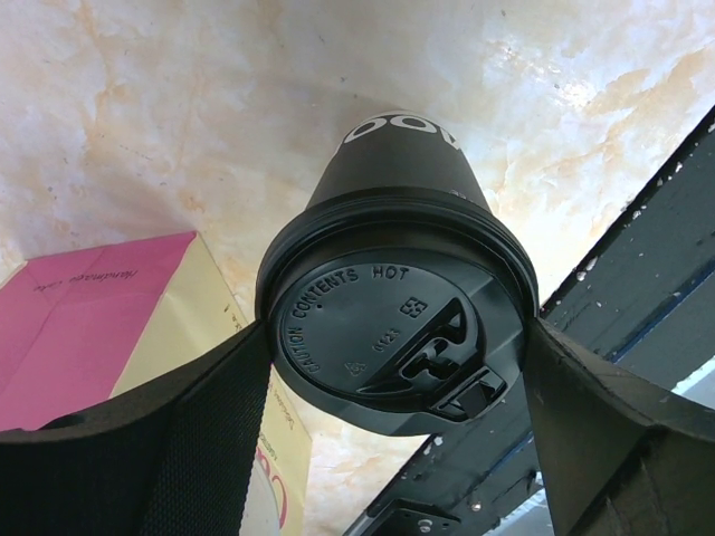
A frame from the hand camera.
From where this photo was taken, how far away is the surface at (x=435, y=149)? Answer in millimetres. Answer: Maybe 174 millimetres.
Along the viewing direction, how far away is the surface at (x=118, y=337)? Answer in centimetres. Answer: Close to 21.1 centimetres.
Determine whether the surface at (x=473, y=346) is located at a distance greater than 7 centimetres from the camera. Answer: Yes.
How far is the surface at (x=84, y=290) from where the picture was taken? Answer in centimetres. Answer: The surface at (x=84, y=290) sits about 24.9 centimetres away.
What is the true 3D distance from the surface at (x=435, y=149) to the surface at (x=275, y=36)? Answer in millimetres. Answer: Around 89 millimetres, point to point.
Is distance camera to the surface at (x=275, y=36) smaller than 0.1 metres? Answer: No.
